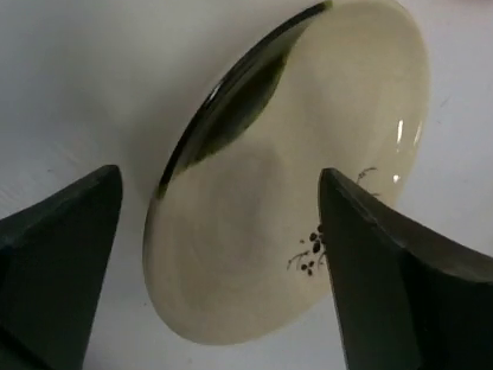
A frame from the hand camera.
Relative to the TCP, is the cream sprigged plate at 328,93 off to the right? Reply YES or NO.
YES
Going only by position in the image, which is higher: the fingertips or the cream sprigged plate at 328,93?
the cream sprigged plate at 328,93
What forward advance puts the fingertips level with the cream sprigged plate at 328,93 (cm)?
6
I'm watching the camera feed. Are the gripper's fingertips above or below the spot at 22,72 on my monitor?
below
